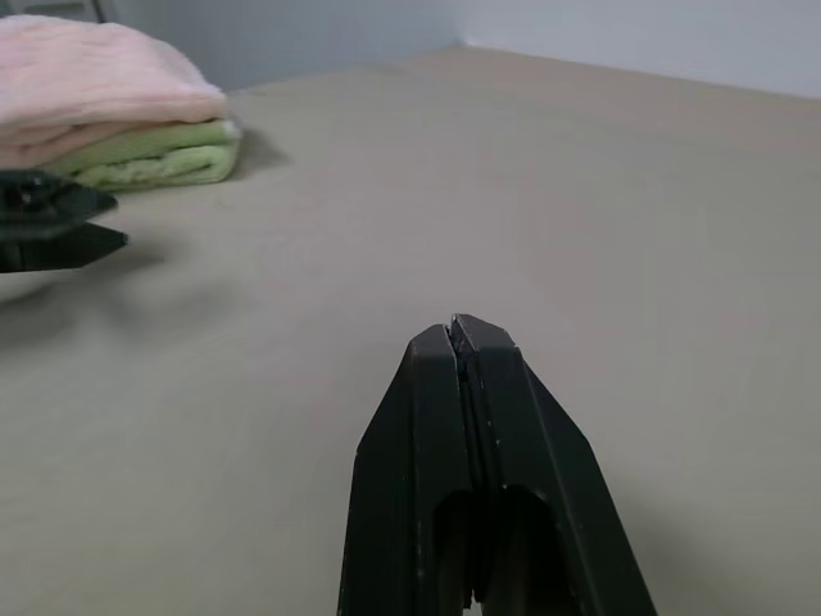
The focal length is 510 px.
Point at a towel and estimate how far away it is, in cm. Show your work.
Location: (172, 154)
Edge pixels: (140, 129), (145, 188)
Span in the image = √((145 - 140)² + (188 - 129)²) = 59 px
Physical span ≈ 4.3 cm
Distance = focal length · physical span / span in the image = 510 · 4.3 / 59 = 37.2 cm
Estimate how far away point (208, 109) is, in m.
0.386
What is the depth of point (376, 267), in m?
0.283
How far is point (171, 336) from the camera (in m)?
0.241
